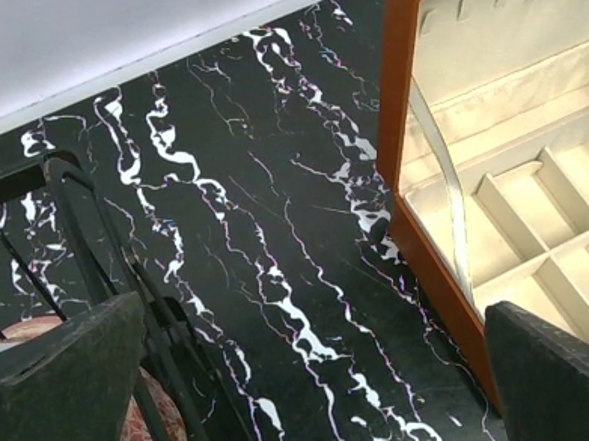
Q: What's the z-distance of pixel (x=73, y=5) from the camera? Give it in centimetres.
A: 51.7 centimetres
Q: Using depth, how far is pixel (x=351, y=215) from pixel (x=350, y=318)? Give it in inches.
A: 3.5 inches
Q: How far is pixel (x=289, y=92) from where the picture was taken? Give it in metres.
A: 0.557 metres
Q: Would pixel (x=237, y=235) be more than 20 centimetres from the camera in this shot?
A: Yes
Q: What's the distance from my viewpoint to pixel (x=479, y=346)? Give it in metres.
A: 0.397 metres
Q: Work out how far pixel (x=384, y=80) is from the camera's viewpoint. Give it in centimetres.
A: 36.2 centimetres
